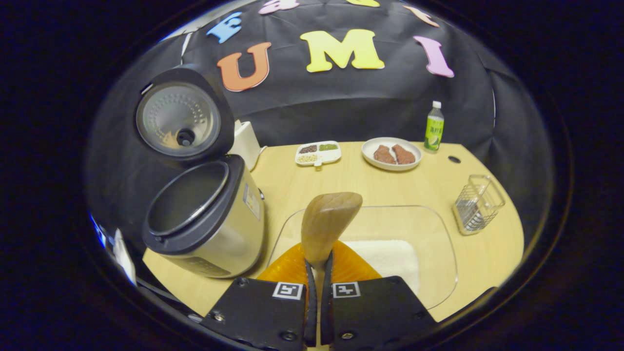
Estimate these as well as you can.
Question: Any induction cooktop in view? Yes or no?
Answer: No

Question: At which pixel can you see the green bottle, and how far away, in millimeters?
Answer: (433, 127), 402 mm

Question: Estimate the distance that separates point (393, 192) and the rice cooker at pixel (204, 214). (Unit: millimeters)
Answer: Around 374 mm

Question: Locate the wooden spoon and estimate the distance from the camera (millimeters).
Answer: (327, 222), 83 mm

